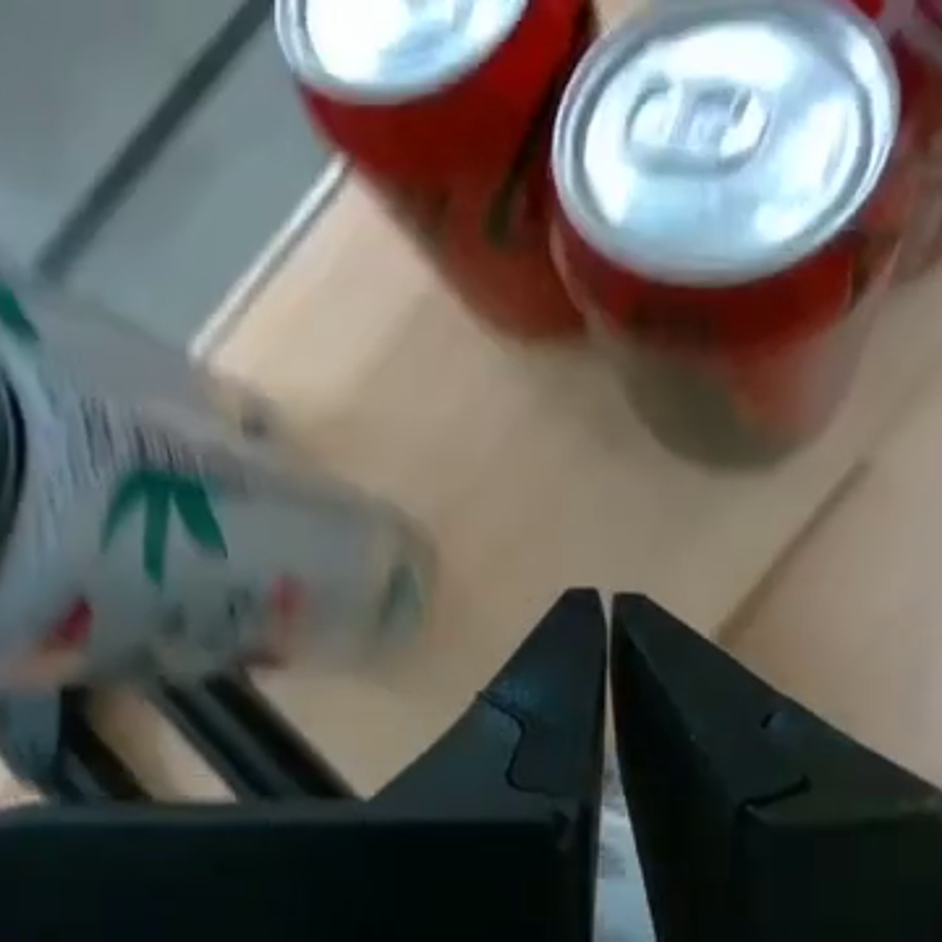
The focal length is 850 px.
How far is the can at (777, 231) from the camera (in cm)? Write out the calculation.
Actual span ~ 5.5 cm
Endpoints: (557, 237), (897, 229)
Span in the image = sqrt((897 - 557)**2 + (237 - 229)**2) = 340 px
Depth = focal length * actual span / span in the image = 850 * 5.5 / 340 = 13.8 cm
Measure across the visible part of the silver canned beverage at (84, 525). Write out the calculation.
Actual span ~ 4.8 cm
Endpoints: (53, 683), (110, 399)
Span in the image = sqrt((110 - 53)**2 + (683 - 399)**2) = 290 px
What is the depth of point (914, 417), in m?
0.278
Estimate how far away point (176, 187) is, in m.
1.430
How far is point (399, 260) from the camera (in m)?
0.288
